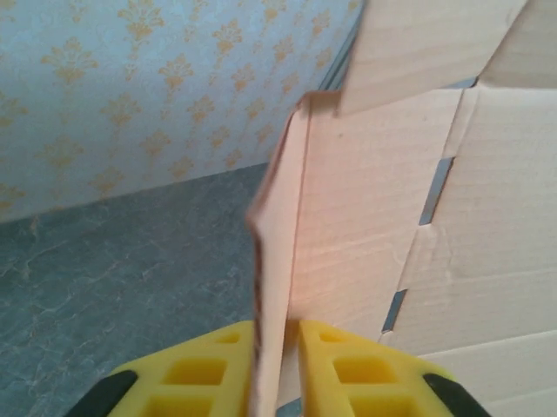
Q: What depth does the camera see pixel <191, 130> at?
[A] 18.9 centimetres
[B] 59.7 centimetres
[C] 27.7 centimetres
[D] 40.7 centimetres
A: [B]
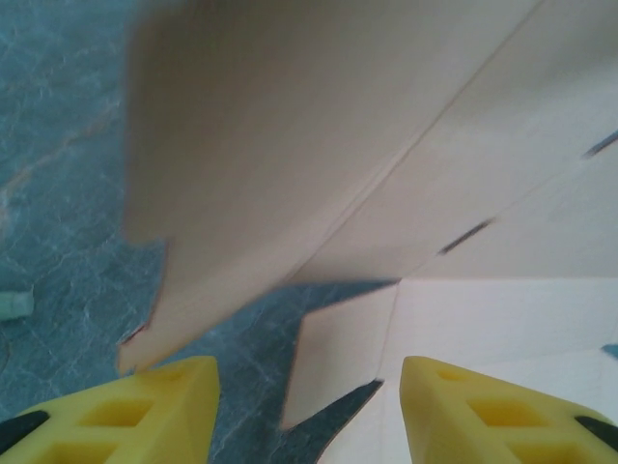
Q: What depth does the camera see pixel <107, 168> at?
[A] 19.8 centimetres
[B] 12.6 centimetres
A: [A]
